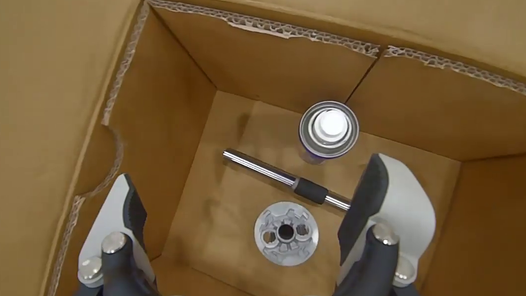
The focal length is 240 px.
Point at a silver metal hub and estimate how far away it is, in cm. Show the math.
Pixel: (285, 230)
Opposite edges: (263, 211), (309, 256)
Apparent size = √((309 - 263)² + (256 - 211)²) = 64 px
True size ≈ 5.8 cm
Depth = focal length × true size / apparent size = 240 × 5.8 / 64 = 21.8 cm
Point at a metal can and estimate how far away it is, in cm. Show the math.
Pixel: (329, 126)
Opposite edges: (299, 135), (358, 126)
Apparent size = √((358 - 299)² + (135 - 126)²) = 60 px
True size ≈ 4.3 cm
Depth = focal length × true size / apparent size = 240 × 4.3 / 60 = 17.2 cm
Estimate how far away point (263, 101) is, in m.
0.28
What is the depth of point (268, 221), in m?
0.22
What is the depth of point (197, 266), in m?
0.28
